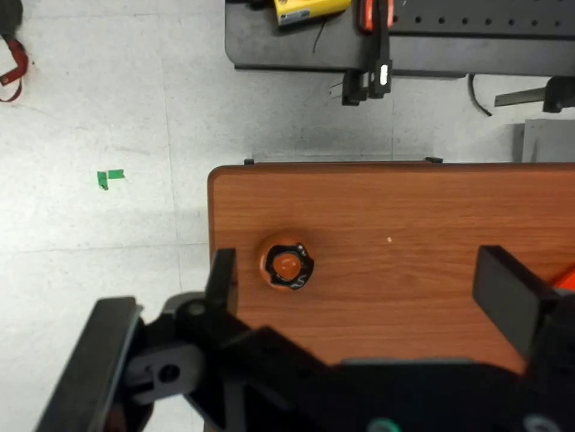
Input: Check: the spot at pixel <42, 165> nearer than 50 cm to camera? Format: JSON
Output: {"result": false}
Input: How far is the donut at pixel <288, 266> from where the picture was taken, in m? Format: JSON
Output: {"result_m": 0.449}
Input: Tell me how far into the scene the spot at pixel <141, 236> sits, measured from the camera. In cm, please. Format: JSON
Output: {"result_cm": 122.5}
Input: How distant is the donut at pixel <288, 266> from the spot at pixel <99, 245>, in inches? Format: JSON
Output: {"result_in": 36.9}
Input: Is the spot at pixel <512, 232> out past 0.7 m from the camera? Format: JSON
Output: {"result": false}
